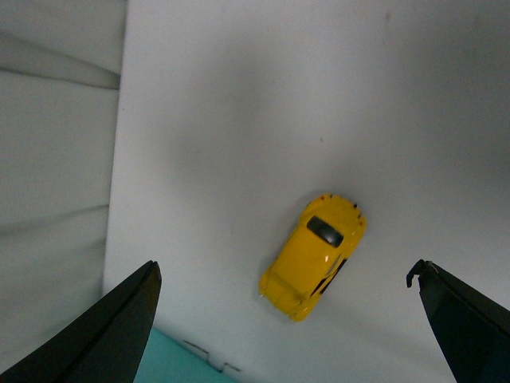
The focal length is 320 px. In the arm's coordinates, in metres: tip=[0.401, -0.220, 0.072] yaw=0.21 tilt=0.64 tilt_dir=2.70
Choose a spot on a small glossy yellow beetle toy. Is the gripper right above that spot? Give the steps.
Small glossy yellow beetle toy: at (312, 257)
Going straight down, the gripper lands at: (371, 200)
Gap right in the picture ≈ -0.028 m
Gap up in the picture ≈ -0.037 m
Picture right, in the arm's axes = (cos(yaw), sin(yaw)) = (cos(0.21), sin(0.21)) = (0.978, 0.208)
Picture up, in the arm's axes = (-sin(yaw), cos(yaw)) = (-0.208, 0.978)
Move = gap right × picture right + gap up × picture up = -0.028 × (0.978, 0.208) + (-0.037) × (-0.208, 0.978) = (-0.020, -0.042) m
Target = tip + move = (0.401, -0.220) + (-0.020, -0.042) = (0.381, -0.262) m
Distance to move = √((-0.020)² + (-0.042)²) = 0.047 m
Lined up (within 0.02 m)? 0.047 ≥ 0.02, so no
